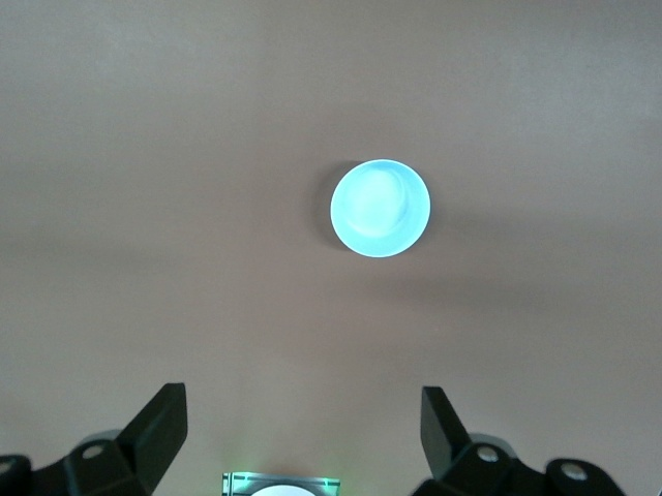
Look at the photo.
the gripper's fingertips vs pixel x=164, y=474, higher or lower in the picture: Higher.
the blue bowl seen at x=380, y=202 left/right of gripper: Right.
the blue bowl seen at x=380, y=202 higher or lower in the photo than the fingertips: Higher.
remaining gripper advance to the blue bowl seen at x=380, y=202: 36.5 cm.
